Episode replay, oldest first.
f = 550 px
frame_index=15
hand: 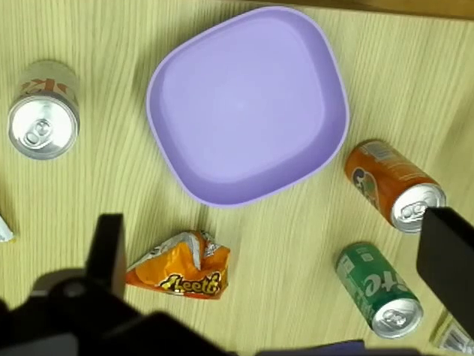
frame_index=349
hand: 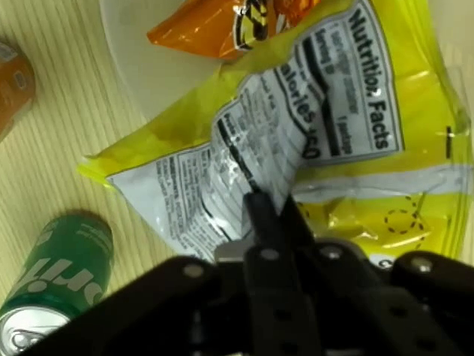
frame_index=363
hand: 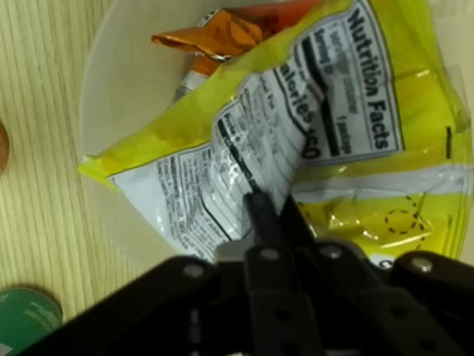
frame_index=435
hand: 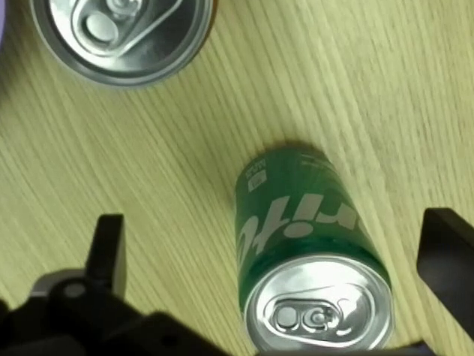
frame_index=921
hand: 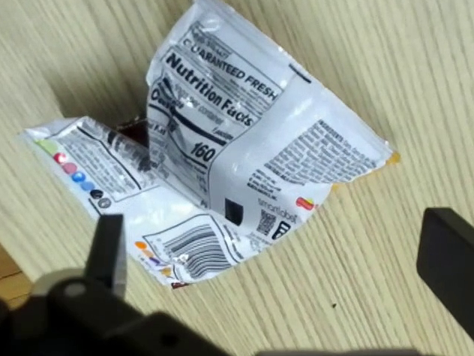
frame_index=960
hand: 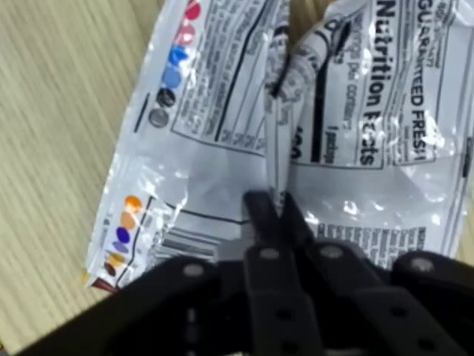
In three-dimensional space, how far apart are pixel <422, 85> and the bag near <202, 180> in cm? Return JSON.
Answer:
{"result_cm": 6.9}
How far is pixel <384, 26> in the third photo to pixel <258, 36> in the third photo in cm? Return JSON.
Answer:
{"result_cm": 11.0}
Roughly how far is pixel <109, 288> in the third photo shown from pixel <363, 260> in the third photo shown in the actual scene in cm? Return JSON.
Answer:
{"result_cm": 25.9}
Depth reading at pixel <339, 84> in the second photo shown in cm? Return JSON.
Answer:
{"result_cm": 15.4}
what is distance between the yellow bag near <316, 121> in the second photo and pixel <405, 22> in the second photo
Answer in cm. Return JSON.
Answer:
{"result_cm": 3.4}
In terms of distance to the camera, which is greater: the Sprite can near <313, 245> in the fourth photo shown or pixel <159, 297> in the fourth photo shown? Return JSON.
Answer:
{"result": "pixel <159, 297> in the fourth photo shown"}
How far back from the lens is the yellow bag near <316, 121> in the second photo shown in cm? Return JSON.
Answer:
{"result_cm": 16.0}
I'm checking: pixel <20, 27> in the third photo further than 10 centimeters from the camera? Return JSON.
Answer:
{"result": true}
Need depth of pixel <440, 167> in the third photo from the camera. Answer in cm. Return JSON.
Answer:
{"result_cm": 15.9}
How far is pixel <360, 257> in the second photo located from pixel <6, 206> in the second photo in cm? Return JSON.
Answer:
{"result_cm": 30.4}
